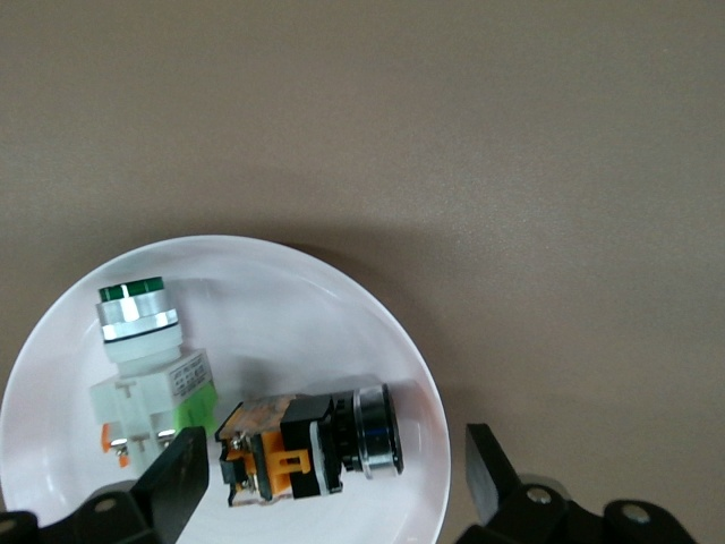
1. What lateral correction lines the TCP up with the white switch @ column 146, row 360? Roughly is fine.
left 7 cm
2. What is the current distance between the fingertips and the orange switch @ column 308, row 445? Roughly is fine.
1 cm
